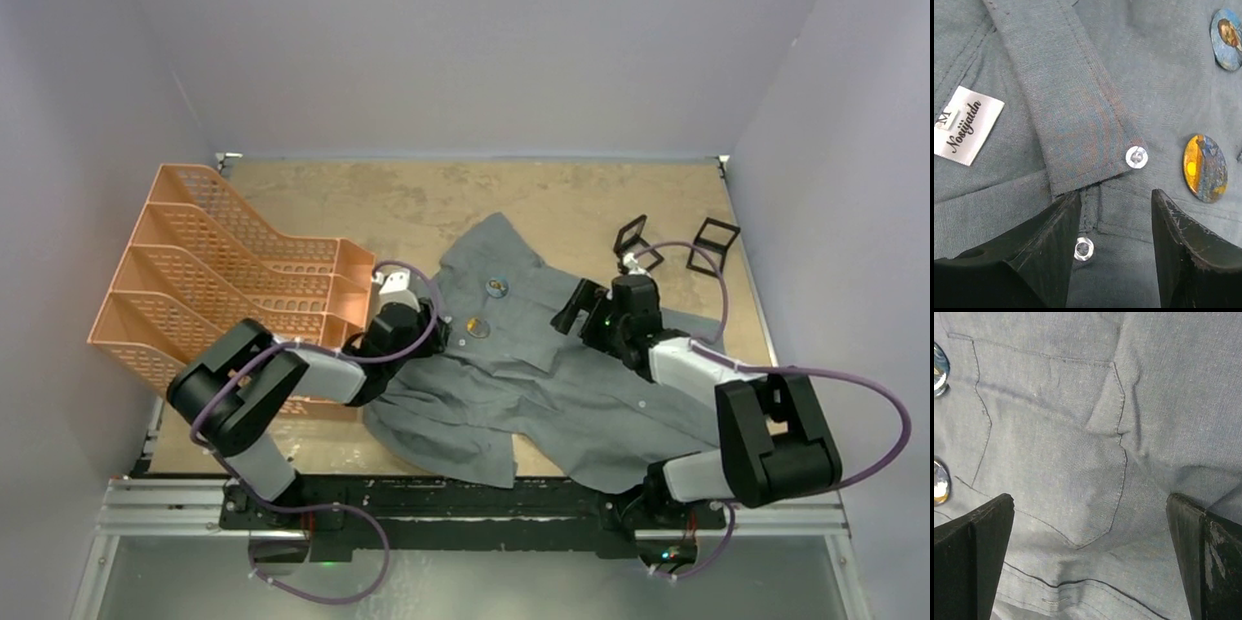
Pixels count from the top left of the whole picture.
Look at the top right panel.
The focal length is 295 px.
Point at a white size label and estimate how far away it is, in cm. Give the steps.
Position in the image: (962, 125)
Edge pixels: (944, 158), (983, 94)
Size in the image = sqrt((983 - 944)^2 + (158 - 94)^2) = 75 px
True size: about 3.3 cm
Distance = focal length * true size / size in the image = 295 * 3.3 / 75 = 13.0 cm
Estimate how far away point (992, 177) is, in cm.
13.4
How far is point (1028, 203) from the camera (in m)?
0.137
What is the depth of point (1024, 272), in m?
0.070
